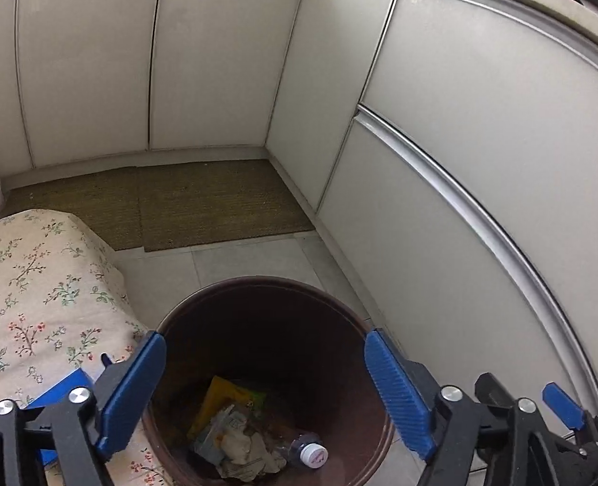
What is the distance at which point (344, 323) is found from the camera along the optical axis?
0.337 meters

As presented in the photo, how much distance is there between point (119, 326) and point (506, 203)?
0.526 metres

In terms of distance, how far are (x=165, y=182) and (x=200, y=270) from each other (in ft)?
1.228

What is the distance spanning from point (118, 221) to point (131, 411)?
773 millimetres

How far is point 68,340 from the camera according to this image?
23.1cm

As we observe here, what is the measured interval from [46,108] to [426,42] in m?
0.940

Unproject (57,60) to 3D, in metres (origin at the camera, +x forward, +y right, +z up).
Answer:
(0.462, -0.613, 0.505)

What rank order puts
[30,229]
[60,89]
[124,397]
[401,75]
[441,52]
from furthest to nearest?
[60,89]
[401,75]
[441,52]
[30,229]
[124,397]

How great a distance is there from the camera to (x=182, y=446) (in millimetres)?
373

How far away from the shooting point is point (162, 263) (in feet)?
2.125

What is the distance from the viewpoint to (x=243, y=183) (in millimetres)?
957

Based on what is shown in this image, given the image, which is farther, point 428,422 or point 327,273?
point 327,273

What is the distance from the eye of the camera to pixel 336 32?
58.4cm

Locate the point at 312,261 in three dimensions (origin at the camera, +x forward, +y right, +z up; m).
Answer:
(0.796, 0.036, -0.050)

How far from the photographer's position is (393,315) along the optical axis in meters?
0.576

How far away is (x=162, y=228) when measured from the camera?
72.1cm

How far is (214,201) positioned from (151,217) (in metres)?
0.199

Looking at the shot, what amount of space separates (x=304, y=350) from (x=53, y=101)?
0.895 metres

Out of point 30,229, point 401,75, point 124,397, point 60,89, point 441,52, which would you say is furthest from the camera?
point 60,89

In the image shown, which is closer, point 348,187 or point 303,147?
point 348,187

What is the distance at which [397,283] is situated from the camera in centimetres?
56.0

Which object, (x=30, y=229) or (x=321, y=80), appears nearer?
(x=30, y=229)

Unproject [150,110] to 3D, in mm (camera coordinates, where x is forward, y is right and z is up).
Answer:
(732, -429, 403)
